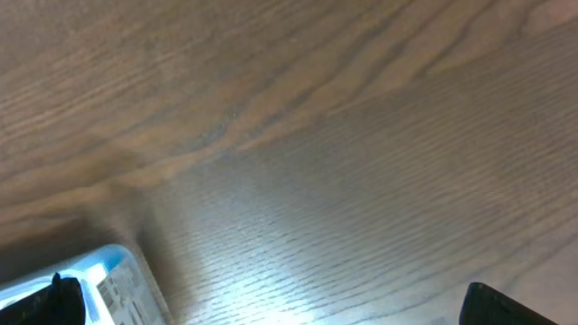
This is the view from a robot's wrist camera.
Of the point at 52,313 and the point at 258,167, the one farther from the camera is the point at 258,167.
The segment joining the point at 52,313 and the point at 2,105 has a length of 294 mm.
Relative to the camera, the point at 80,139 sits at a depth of 299 mm.
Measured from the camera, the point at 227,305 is 313 mm away.
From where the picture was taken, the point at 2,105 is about 298 mm away.
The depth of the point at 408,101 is 284 mm.
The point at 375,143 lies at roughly 289 mm from the camera.
